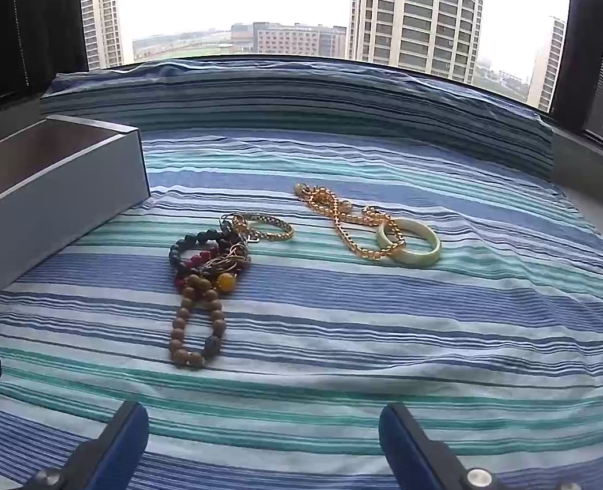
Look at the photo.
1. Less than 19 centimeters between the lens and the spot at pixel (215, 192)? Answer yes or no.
No
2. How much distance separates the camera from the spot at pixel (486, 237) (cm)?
That's 43.5 centimeters.
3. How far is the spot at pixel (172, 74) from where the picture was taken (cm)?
The depth is 65.6 centimeters.
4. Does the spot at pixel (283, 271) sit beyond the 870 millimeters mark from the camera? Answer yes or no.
No
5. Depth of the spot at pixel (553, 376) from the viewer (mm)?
Looks like 262 millimeters.
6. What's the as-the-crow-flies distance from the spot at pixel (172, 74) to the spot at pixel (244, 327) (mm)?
Roughly 612 millimeters in a straight line.
